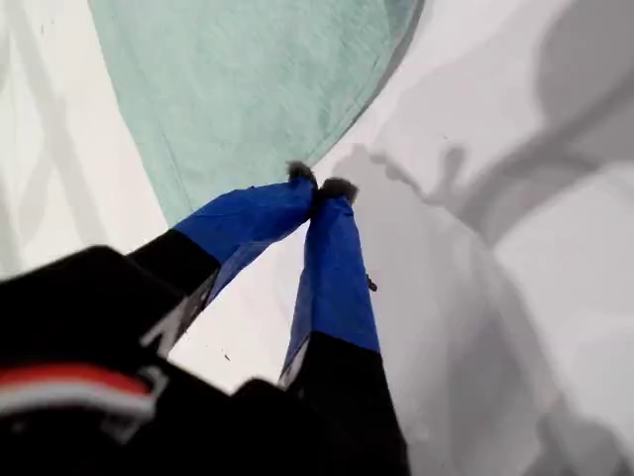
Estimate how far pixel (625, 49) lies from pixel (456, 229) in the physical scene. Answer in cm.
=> 8.0 centimetres
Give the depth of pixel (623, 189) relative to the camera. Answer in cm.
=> 15.5 centimetres
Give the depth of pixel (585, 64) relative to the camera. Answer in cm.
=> 15.6 centimetres
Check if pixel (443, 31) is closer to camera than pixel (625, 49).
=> No
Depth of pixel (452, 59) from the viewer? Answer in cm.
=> 18.5 centimetres
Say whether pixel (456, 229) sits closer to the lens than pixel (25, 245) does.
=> Yes
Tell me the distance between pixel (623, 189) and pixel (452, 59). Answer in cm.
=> 7.6 centimetres
